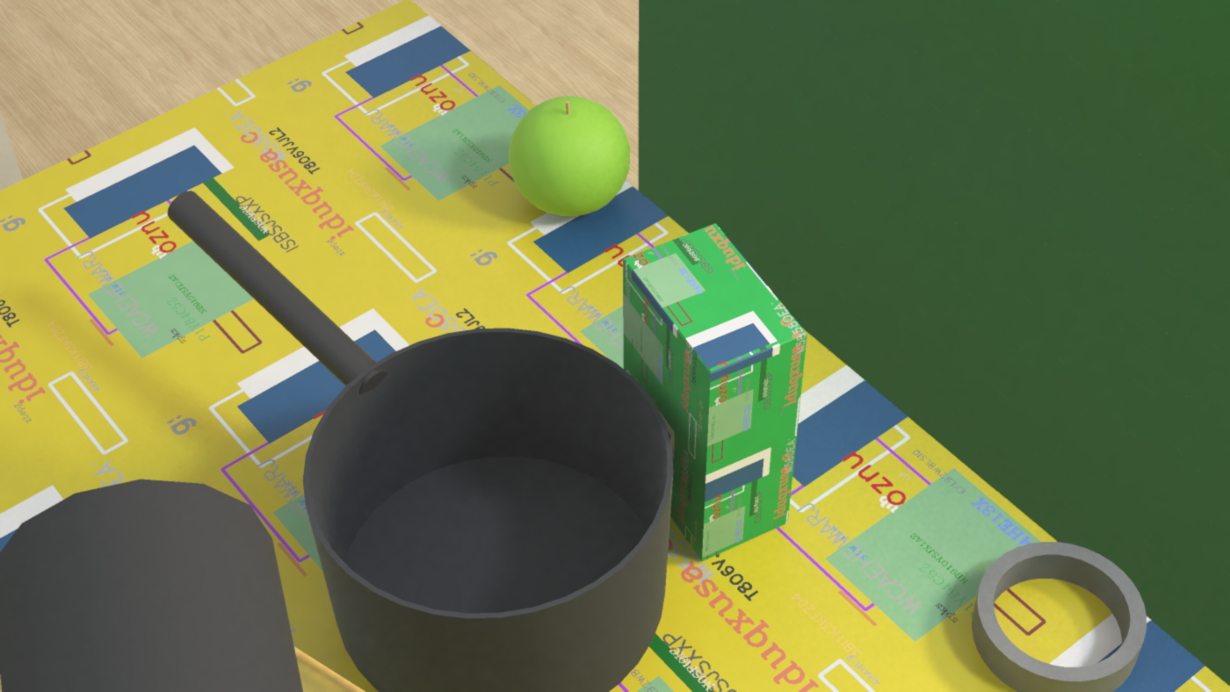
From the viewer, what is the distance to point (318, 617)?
3.500 feet

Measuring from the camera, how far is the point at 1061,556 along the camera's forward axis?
1064 millimetres

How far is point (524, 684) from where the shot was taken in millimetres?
982

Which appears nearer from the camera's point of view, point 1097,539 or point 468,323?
point 468,323

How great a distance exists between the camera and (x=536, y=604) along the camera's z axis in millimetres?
1067

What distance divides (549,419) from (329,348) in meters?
0.143

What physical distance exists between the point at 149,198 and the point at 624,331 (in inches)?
16.70

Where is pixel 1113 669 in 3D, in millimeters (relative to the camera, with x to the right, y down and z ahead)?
(274, 178, 1011)

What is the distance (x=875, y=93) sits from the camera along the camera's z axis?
56.93 inches

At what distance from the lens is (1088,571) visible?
1.064 metres

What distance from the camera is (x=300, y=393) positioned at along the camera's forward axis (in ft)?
3.878

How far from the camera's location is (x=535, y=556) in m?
1.090

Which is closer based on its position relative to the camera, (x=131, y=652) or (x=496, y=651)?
(x=131, y=652)

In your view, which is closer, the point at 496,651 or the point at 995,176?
the point at 496,651

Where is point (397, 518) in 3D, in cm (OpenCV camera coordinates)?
(-13.1, 10.4, 110.9)

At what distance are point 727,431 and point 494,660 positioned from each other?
0.584 ft

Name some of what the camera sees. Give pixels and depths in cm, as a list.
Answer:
- box [717,384]: 97.5 cm

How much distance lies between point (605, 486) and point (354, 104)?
0.410 metres
